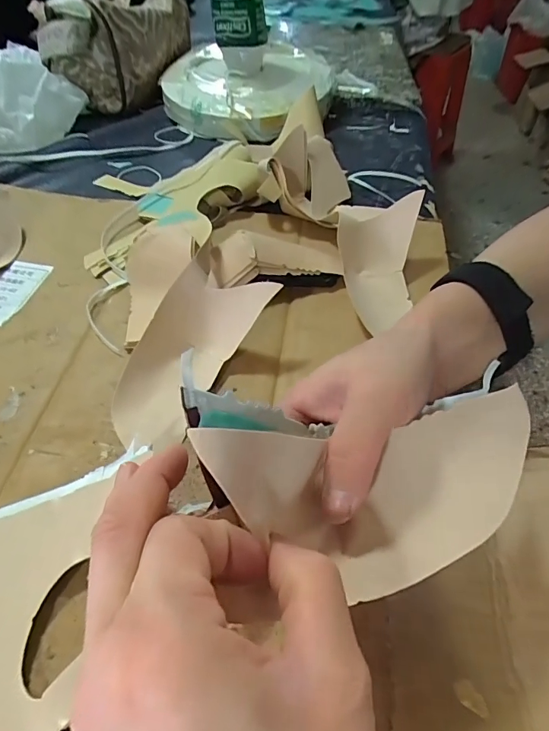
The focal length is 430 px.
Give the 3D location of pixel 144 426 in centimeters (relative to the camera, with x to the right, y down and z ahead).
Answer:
(-9.0, 4.2, 29.7)

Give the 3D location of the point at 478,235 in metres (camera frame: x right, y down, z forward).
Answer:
(0.787, -0.503, 1.663)

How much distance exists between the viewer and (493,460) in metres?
0.18

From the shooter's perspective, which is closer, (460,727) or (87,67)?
(460,727)

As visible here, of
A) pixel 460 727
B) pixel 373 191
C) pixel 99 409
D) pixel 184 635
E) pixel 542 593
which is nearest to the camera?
pixel 184 635

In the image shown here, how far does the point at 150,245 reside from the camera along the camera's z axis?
36.3cm

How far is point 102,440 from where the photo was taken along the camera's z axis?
11.51 inches

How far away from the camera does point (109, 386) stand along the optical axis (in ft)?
1.04

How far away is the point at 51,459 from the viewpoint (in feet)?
0.93

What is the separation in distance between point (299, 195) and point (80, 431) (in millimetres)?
326

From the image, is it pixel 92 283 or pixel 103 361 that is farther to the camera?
pixel 92 283

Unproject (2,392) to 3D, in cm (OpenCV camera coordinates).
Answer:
(-19.7, 2.0, 31.2)

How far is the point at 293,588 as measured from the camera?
5.19 inches

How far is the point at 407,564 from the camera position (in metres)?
0.18

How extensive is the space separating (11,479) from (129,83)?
1.823 ft

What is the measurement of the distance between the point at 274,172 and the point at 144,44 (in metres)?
0.34

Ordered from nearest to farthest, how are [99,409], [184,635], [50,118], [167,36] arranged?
[184,635]
[99,409]
[50,118]
[167,36]

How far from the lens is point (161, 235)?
0.36 metres

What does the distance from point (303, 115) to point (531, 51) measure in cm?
225.6

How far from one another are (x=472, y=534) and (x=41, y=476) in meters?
0.25

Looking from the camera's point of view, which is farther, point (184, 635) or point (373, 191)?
point (373, 191)

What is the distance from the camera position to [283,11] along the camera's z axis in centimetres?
97.6

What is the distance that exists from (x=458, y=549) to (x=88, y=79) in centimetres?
69.4
